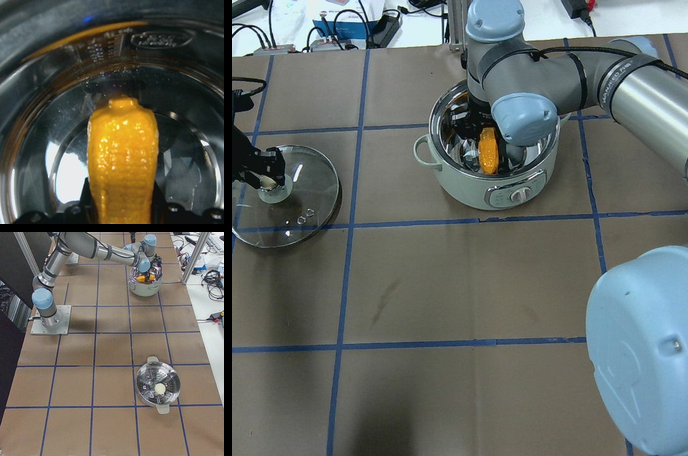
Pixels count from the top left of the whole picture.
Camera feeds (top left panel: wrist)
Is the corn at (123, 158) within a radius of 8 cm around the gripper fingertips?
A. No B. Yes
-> B
